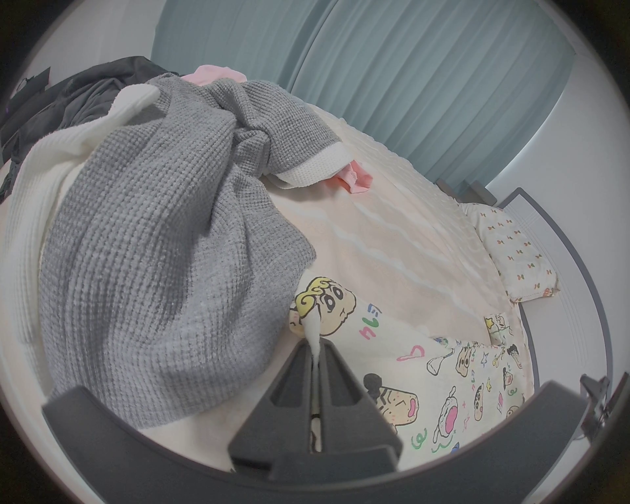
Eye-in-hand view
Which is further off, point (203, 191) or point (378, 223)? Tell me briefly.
For point (203, 191) versus point (378, 223), the deeper object is point (378, 223).
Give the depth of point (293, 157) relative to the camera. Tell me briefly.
In this image, the depth of point (293, 157) is roughly 13.5 centimeters.
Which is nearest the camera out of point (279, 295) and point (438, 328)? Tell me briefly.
Of point (279, 295) and point (438, 328), nearest the camera position is point (279, 295).
